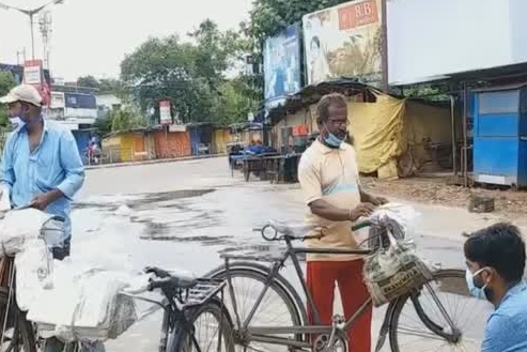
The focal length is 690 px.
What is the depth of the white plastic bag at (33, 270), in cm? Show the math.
Edges: (47, 246), (16, 303)
Actual size ≈ 32.6 cm
Apparent size = √((47 − 16)² + (303 − 246)²) = 65 px
Distance from the camera = focal length × actual size / apparent size = 690 × 32.6 / 65 = 346.1 cm
